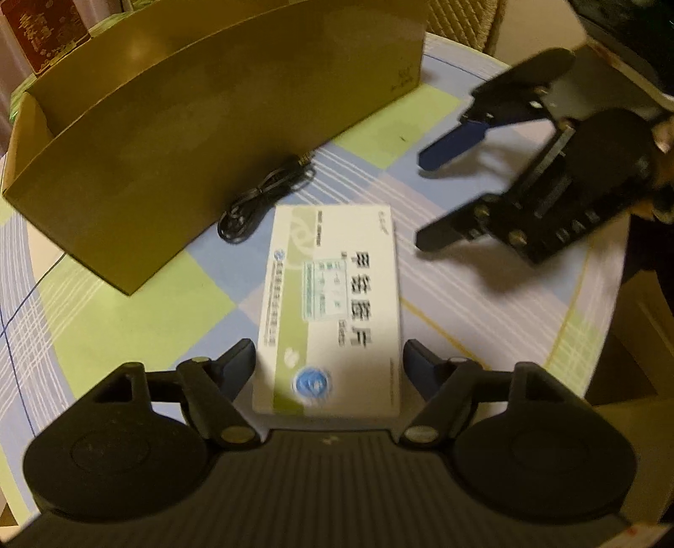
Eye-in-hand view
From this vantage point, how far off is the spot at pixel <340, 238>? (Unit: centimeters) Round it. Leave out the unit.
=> 18
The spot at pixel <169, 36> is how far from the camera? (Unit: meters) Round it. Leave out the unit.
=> 0.22
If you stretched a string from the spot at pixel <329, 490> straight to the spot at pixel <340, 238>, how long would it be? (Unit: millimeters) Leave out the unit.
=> 142
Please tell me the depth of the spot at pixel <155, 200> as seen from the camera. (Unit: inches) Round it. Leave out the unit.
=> 6
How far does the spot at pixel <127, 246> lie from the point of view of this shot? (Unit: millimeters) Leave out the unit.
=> 156
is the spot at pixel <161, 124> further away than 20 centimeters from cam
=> nope
